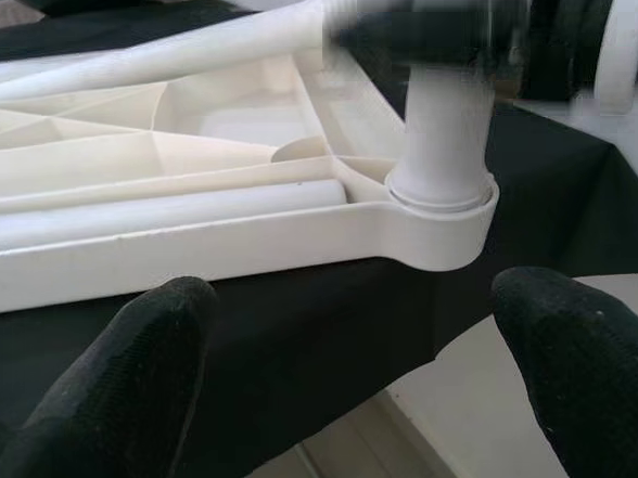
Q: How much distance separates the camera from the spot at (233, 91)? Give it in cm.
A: About 41.5 cm from the camera.
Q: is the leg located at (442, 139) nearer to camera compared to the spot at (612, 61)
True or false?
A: False.
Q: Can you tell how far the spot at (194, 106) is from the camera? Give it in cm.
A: Its depth is about 39.5 cm.
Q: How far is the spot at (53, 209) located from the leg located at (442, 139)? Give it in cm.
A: Best guess: 20.7 cm.
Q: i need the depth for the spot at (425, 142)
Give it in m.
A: Maybe 0.202 m.
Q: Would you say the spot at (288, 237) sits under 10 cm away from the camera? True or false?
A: False.
